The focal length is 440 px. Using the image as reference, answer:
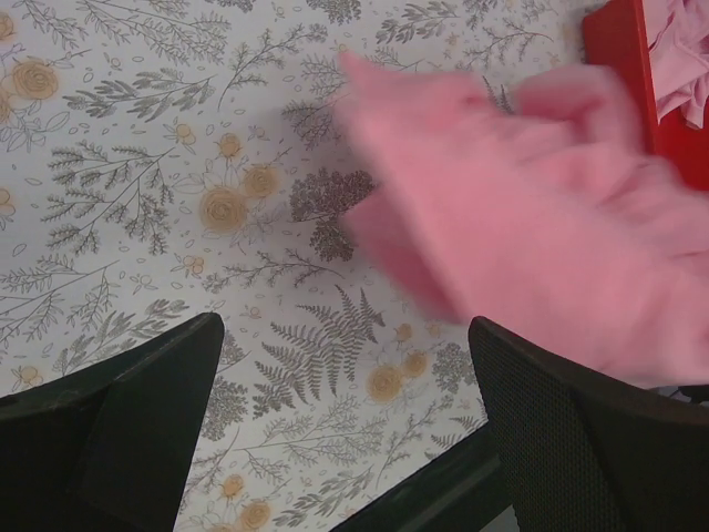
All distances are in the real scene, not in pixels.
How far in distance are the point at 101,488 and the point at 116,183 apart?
0.311m

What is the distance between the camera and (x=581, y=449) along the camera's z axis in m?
0.077

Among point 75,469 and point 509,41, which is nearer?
point 75,469

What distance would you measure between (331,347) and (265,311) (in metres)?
0.077

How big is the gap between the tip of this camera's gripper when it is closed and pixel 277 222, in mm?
259

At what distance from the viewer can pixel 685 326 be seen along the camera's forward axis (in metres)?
0.244

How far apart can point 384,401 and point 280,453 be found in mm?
118

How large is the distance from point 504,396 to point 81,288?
330mm

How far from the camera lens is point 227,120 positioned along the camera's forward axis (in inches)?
14.52

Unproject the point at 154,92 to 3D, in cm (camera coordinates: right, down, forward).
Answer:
(-15.3, -14.2, 34.4)

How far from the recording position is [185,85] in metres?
0.353

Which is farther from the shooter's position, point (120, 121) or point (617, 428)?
point (120, 121)

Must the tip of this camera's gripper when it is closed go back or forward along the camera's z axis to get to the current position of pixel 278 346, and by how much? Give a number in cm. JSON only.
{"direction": "forward", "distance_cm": 25.3}

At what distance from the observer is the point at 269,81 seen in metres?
0.381

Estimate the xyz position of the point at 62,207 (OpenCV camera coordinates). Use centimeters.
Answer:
(-21.3, -4.7, 32.4)

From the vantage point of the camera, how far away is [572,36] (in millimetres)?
531

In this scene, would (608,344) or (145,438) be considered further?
(608,344)

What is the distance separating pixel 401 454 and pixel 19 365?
362mm

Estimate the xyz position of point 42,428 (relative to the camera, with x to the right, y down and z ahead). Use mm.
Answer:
(-45, 23, 63)

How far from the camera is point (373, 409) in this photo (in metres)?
0.450

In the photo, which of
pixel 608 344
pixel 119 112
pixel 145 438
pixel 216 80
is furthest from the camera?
pixel 216 80

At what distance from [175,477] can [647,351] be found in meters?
0.254

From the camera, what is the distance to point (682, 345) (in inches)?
9.56

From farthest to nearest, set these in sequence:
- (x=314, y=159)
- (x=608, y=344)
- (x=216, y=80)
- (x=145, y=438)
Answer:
(x=314, y=159)
(x=216, y=80)
(x=608, y=344)
(x=145, y=438)

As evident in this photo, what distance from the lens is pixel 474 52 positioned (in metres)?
0.472

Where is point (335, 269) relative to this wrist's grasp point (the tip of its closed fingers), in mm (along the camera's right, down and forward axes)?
(-9, -18, 271)

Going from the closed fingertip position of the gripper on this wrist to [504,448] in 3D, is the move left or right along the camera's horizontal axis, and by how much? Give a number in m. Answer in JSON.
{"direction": "right", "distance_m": 0.044}
